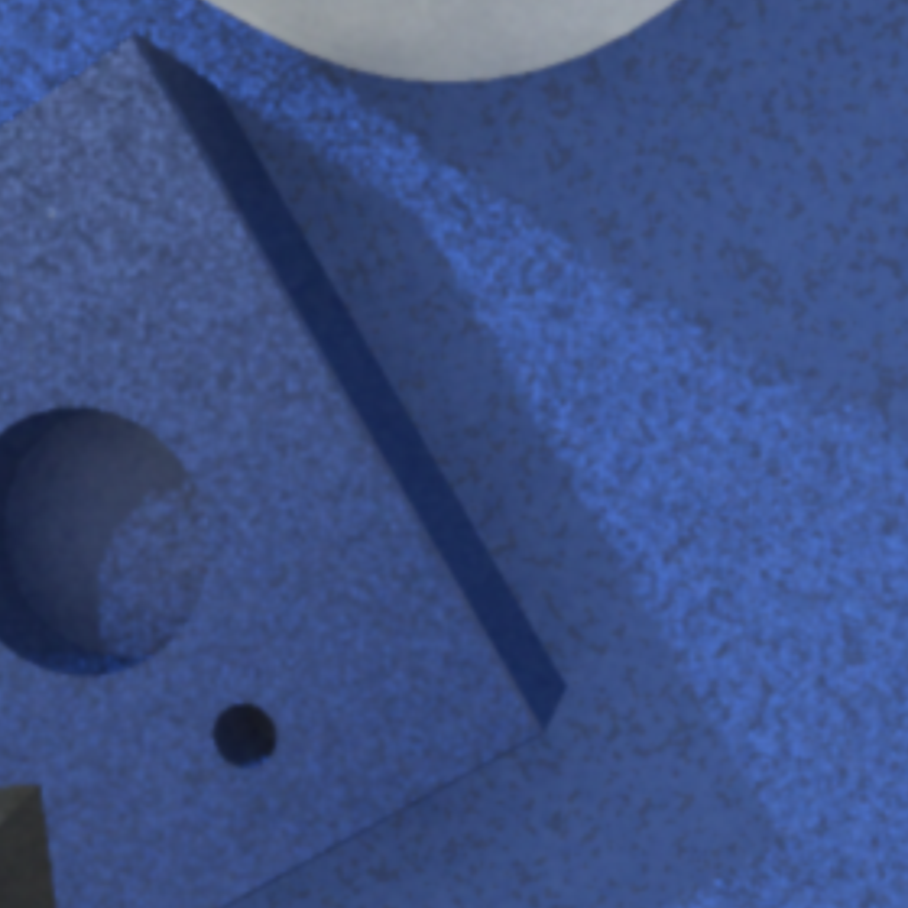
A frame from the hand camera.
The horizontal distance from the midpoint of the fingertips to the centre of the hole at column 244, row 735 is 1.3 inches.
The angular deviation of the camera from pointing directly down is 12°.
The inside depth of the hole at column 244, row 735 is 0.4 inches.
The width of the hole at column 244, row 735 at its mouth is 0.3 inches.
